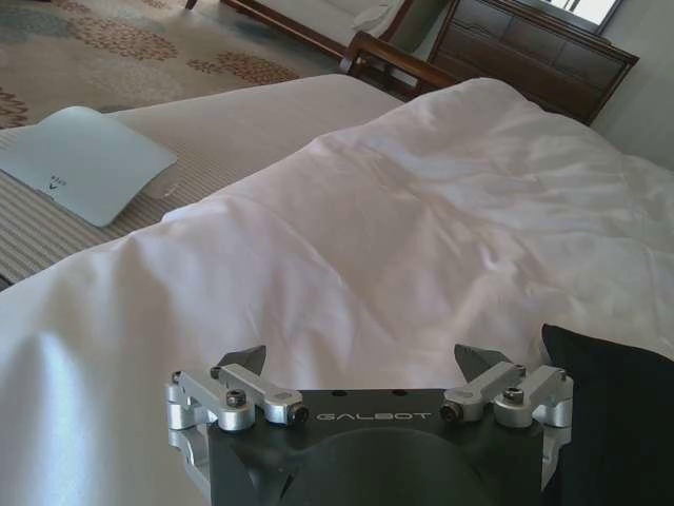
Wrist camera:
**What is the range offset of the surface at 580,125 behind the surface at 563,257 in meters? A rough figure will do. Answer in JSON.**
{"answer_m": 0.7}

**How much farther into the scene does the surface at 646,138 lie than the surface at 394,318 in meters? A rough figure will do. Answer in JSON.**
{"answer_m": 2.5}

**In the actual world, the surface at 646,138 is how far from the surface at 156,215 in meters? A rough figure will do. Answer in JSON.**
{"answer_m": 3.3}

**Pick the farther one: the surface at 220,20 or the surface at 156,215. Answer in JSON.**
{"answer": "surface at 220,20"}

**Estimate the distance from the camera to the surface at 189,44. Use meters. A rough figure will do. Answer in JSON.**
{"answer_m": 2.5}

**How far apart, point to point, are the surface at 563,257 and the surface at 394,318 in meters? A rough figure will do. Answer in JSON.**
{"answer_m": 0.3}

